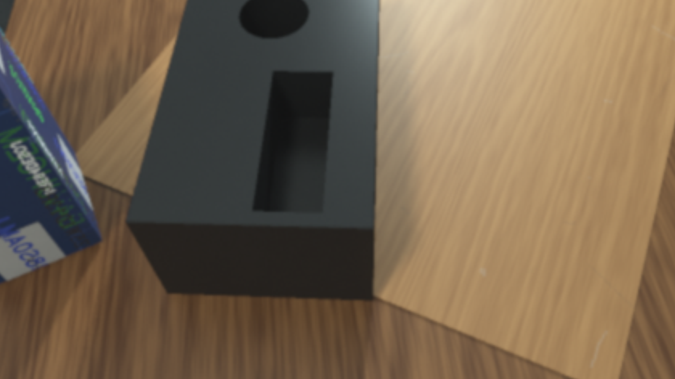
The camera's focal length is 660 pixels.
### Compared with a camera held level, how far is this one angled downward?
approximately 57°

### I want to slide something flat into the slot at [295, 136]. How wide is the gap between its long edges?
approximately 2.5 cm

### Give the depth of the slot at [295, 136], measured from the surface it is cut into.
approximately 3.0 cm

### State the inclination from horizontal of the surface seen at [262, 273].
approximately 90°

